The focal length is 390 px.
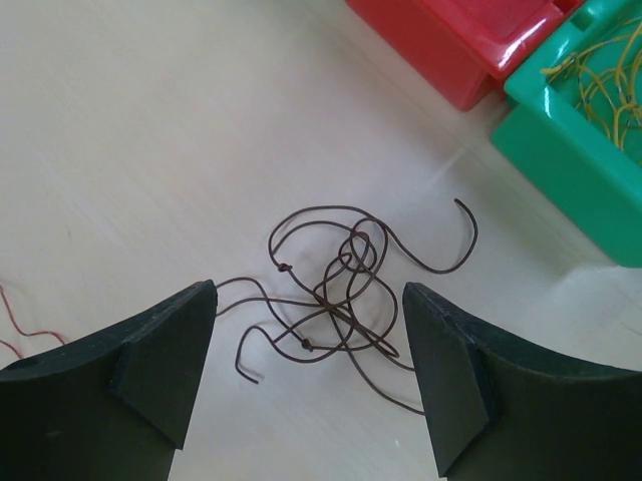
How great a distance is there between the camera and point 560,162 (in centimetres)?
17.9

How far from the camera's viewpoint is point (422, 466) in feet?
0.738

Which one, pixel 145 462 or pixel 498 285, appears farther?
pixel 498 285

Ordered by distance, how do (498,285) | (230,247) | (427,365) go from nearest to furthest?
(427,365), (498,285), (230,247)

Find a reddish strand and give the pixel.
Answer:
(27, 335)

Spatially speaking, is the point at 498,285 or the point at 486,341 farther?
the point at 498,285

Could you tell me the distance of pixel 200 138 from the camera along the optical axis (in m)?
0.249

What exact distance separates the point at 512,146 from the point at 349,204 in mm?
93

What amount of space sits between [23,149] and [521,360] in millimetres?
323

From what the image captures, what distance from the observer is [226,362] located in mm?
243

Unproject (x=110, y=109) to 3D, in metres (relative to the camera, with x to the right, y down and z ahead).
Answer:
(-0.141, -0.091, 0.258)

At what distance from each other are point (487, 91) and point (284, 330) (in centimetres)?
17.5

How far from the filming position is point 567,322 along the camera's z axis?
21.5 centimetres

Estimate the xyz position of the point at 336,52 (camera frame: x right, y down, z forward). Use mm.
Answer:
(8, -118, 237)

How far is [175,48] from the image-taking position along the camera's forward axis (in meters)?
0.253

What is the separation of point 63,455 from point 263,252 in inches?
7.01

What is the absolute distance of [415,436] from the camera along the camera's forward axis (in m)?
0.226

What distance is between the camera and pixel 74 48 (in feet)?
0.863
